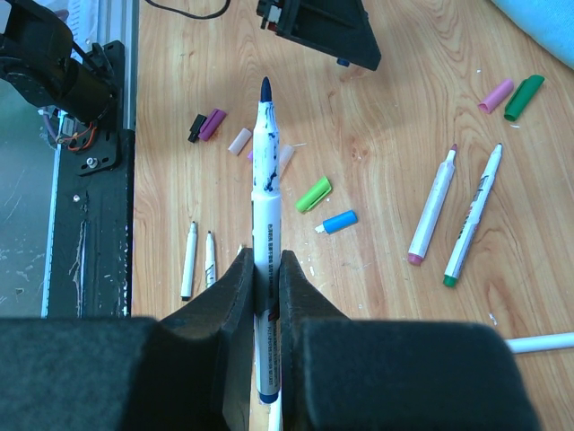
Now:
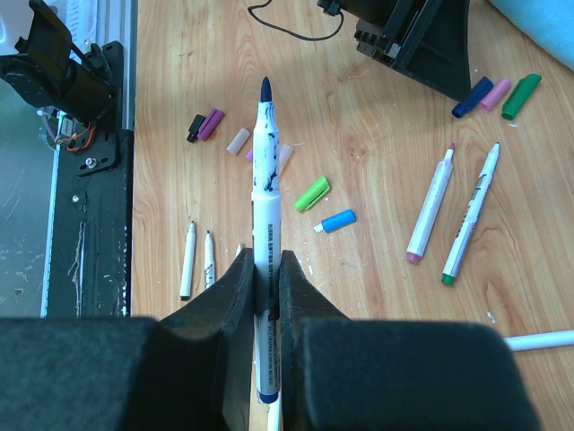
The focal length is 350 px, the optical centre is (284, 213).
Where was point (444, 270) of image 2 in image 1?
[446, 272]
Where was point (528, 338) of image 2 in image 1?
[530, 340]
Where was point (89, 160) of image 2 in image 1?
[90, 159]
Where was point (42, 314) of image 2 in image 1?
[43, 314]
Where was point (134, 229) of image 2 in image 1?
[135, 229]
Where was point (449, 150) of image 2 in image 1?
[451, 151]
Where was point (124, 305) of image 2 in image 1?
[124, 305]
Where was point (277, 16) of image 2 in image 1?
hidden
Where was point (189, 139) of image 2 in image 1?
[190, 139]
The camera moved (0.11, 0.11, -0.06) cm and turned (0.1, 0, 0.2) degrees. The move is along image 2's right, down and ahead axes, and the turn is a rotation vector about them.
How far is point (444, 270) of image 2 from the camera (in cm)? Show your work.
Match in image 1: (446, 272)
Lens distortion: small
With the camera's turn undone = (446, 272) rotated by (-0.1, 0, -0.2) degrees = (446, 272)
Disparity in x = 446 - 444 = 2 px, too small to triangulate
Depth: about 28.4 cm
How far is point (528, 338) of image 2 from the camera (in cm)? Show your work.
Match in image 1: (530, 340)
Lens distortion: small
With the camera's turn undone = (530, 340) rotated by (-0.1, 0, -0.2) degrees = (531, 340)
Disparity in x = 531 - 528 = 3 px, too small to triangulate
Depth: about 25.3 cm
